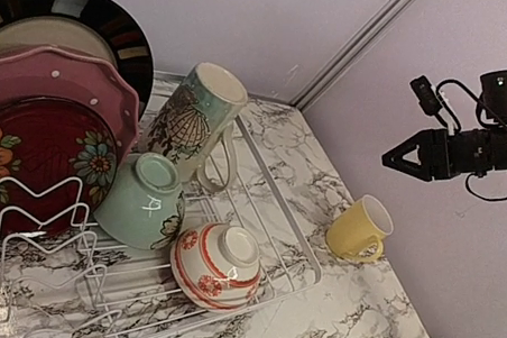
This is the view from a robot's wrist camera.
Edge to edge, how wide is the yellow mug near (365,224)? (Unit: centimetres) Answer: 11.5 cm
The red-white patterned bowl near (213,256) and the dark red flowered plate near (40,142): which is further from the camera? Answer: the red-white patterned bowl
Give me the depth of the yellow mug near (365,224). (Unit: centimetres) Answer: 59.7 cm
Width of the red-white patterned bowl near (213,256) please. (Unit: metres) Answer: 0.096 m
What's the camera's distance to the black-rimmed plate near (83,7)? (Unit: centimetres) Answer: 26.6 cm
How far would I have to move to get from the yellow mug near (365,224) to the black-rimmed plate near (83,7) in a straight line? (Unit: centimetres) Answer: 50.8 cm
